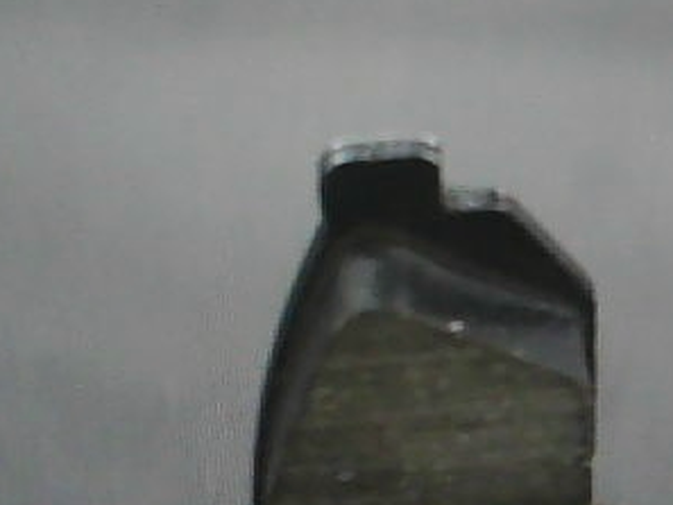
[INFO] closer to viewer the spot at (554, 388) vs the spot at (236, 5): the spot at (554, 388)
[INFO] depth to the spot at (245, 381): 19 inches
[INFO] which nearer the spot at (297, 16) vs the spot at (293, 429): the spot at (293, 429)
